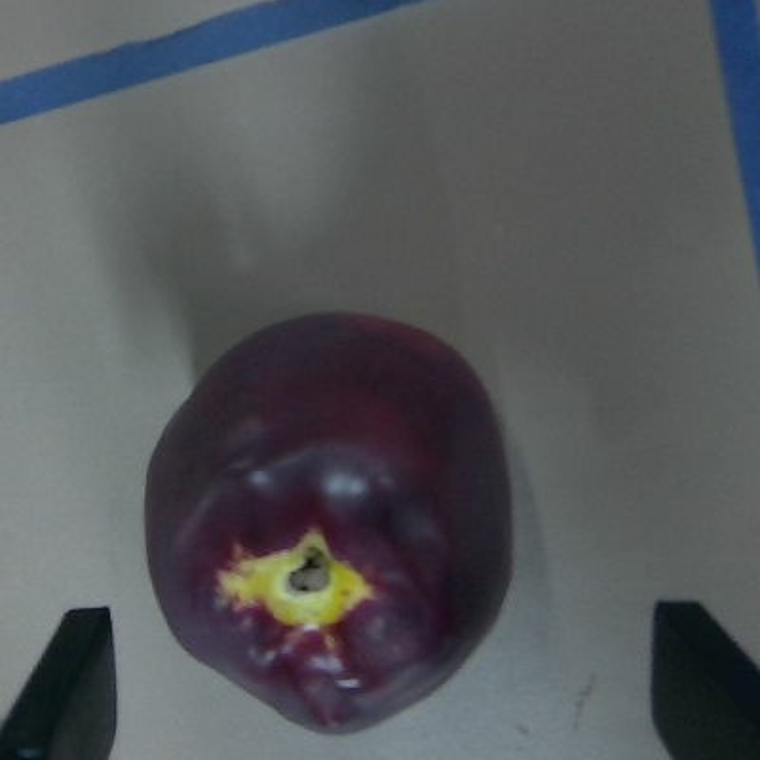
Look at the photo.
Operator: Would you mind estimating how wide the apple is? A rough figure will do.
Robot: I'd say 8 cm.
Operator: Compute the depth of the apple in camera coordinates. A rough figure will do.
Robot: Maybe 16 cm.
